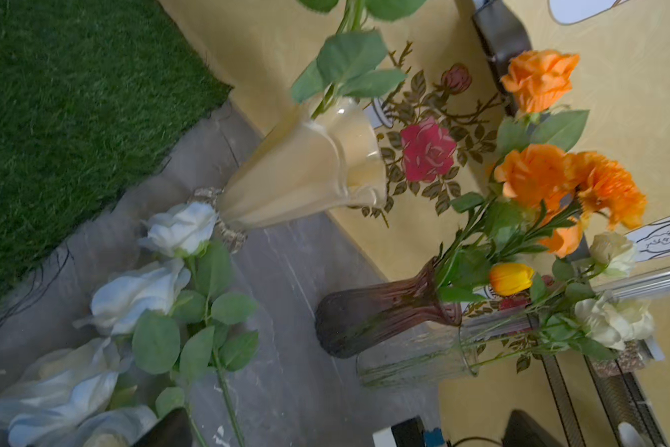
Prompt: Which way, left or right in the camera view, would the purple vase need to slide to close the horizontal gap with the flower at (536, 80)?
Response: right

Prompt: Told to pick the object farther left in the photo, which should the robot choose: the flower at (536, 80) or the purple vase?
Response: the purple vase

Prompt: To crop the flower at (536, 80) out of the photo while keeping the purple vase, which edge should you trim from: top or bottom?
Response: top

